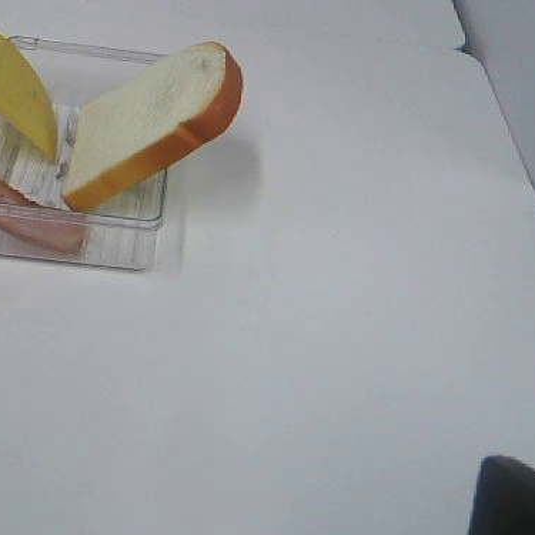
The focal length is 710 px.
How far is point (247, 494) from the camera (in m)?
0.367
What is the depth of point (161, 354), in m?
0.419
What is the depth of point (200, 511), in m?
0.360
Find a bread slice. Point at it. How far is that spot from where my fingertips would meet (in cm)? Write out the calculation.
Where the fingertips would meet: at (192, 502), depth ≈ 12.0 cm
Bread slice: at (183, 100), depth ≈ 44.4 cm
Forward = object depth − fingertip depth = 44.4 − 12.0 = 32.4 cm
Right of the fingertips ≈ -0.5 cm
Down from the fingertips ≈ -16.6 cm
Distance = √(forward² + right² + down²) = √(32.4² + (-0.5)² + (-16.6)²) = 36.4 cm
